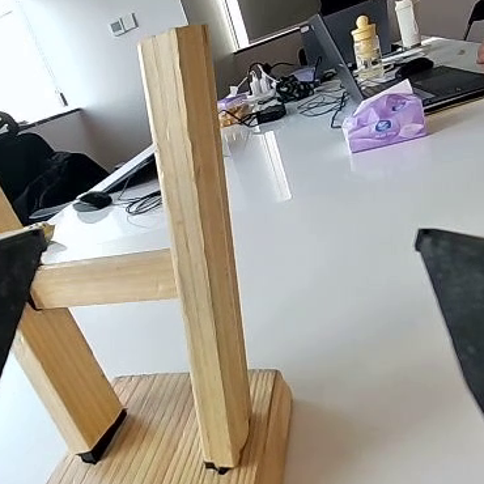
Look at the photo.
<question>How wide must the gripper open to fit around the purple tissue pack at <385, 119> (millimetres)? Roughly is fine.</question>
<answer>84 mm.</answer>
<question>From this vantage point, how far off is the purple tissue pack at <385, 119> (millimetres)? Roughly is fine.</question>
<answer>638 mm.</answer>
